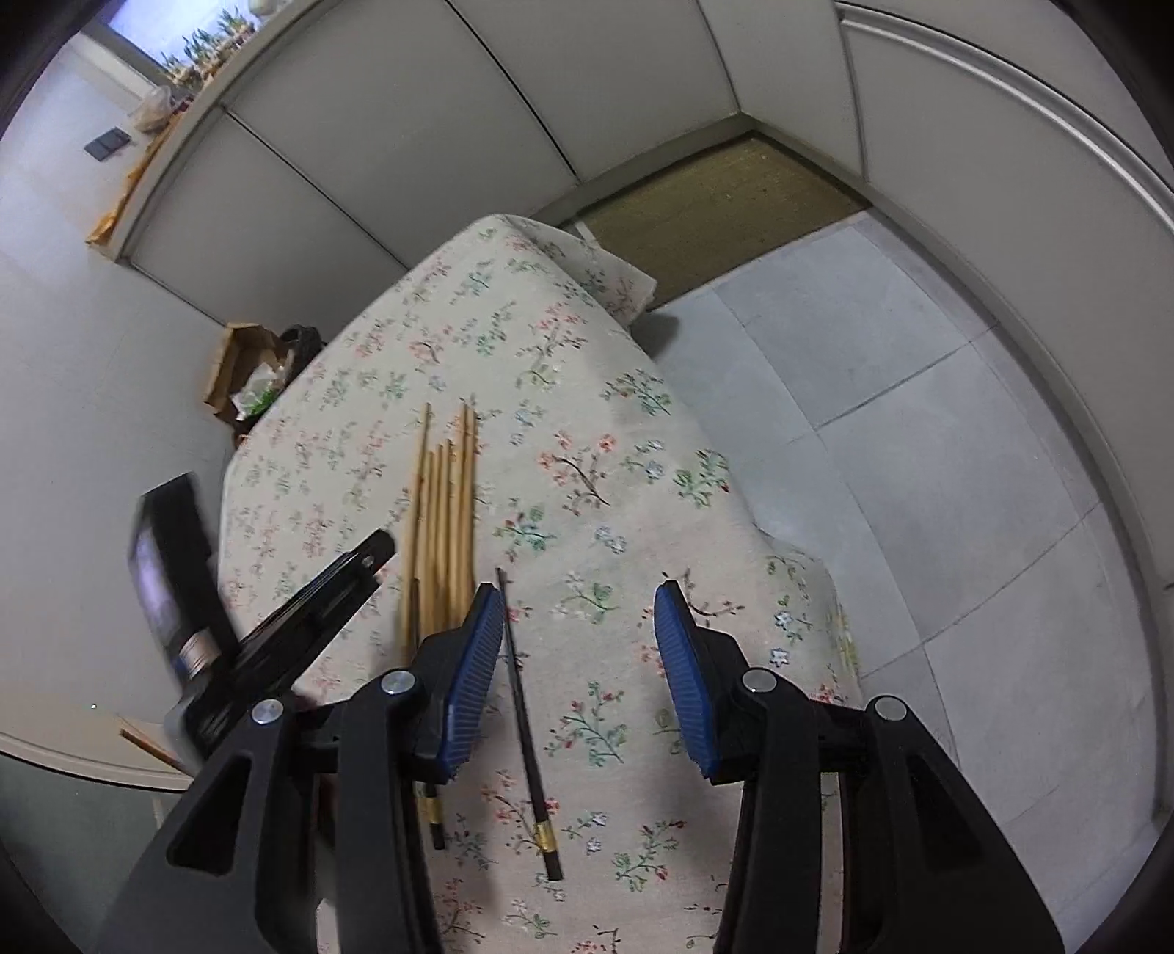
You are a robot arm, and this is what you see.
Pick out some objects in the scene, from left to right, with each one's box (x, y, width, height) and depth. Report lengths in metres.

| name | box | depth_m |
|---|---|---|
| brown cardboard box | [204, 324, 84, 102] | 0.705 |
| floral tablecloth | [219, 216, 639, 738] | 0.268 |
| black chopstick | [496, 567, 68, 314] | 0.200 |
| brown floor mat | [581, 136, 285, 169] | 0.723 |

